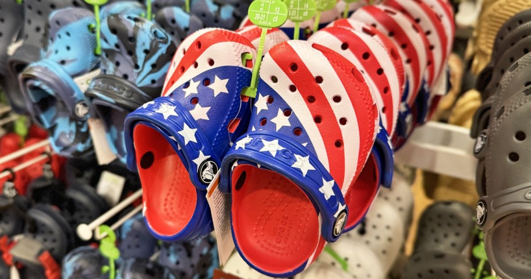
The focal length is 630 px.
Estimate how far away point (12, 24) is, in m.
0.714
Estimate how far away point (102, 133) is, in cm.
62.2
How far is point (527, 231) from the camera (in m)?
0.481
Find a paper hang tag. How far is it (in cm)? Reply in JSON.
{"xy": [220, 219], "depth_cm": 50.1}
